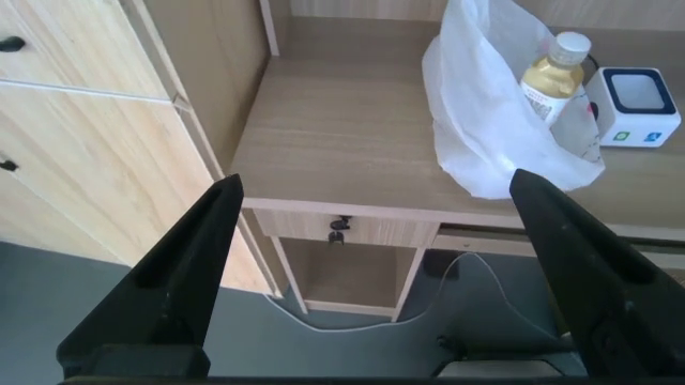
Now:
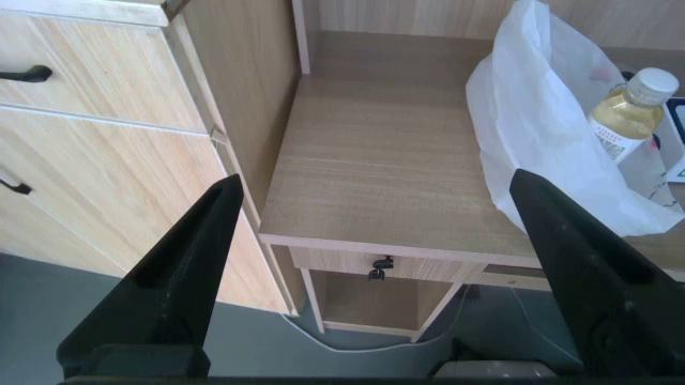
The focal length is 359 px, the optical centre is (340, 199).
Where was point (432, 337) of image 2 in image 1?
[413, 316]
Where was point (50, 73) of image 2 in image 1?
[23, 43]
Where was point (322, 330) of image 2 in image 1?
[305, 311]
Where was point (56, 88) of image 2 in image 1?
[30, 59]
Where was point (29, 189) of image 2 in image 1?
[15, 166]
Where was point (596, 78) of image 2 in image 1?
[541, 50]
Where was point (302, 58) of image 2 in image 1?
[270, 40]
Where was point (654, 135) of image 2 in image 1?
[592, 102]
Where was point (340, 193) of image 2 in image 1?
[300, 159]
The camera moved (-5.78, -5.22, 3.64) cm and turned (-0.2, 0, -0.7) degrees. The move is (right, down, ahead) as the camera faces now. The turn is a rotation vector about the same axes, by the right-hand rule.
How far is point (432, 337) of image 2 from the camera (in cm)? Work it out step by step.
In image 1: (413, 316)
Lens distortion: small
With the camera's turn undone = (413, 316) rotated by (0.2, 0, 0.7) degrees = (411, 315)
Shift in y = 315 - 337 = -22 px
Pixels from centre = 315 - 199 = 116 px
Depth = (focal length * move down - pixels from centre * move ahead) / shift = (359 * (-5.22) - 116 * 3.64) / (-22) = (-1873.98 - 422.24) / (-22) = -2296.22 / (-22) = 104.4 cm
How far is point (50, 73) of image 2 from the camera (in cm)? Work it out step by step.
In image 1: (23, 43)
Lens distortion: small
With the camera's turn undone = (23, 43) rotated by (0.2, 0, 0.7) degrees = (24, 38)
Shift in y = 38 - 73 = -35 px
Pixels from centre = 38 - 199 = -161 px
Depth = (focal length * move down - pixels from centre * move ahead) / shift = (359 * (-5.22) - (-161) * 3.64) / (-35) = (-1873.98 - (-586.04)) / (-35) = -1287.94 / (-35) = 36.8 cm
